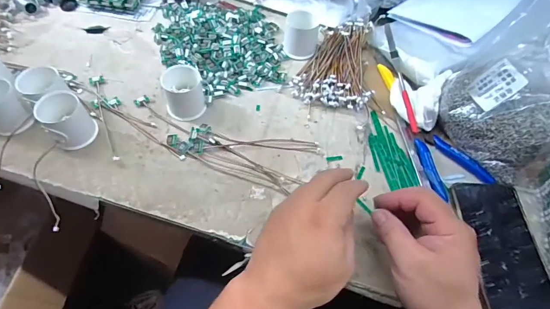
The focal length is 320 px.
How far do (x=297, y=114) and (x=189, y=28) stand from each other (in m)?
0.225

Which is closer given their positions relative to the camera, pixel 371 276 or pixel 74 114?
pixel 371 276

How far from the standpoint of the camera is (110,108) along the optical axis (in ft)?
1.442

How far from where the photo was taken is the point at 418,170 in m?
0.417

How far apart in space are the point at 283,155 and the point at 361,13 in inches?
11.13

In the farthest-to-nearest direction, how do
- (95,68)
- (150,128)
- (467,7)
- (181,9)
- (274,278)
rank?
(467,7)
(181,9)
(95,68)
(150,128)
(274,278)

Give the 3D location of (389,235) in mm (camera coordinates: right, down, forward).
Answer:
(106, 75, 303)

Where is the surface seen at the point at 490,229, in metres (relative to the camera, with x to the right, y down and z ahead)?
(0.295, 0.104, 0.456)

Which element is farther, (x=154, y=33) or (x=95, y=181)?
(x=154, y=33)

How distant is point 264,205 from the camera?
0.385 m

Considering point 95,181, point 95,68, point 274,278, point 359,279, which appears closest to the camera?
point 274,278

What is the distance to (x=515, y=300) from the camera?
0.392 meters

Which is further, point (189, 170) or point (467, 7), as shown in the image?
point (467, 7)

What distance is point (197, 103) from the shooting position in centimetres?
44.3

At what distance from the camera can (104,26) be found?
21.09 inches

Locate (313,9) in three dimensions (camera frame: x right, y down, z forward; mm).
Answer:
(68, -257, 588)

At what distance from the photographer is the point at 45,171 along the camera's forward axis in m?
0.383

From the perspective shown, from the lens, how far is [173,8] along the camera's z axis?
56.1cm

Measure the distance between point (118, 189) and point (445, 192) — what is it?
1.280ft

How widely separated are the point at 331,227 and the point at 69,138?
13.14 inches

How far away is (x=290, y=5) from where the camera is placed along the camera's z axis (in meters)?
0.591

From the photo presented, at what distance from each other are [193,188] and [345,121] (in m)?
0.227

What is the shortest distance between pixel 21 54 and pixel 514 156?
69.9cm
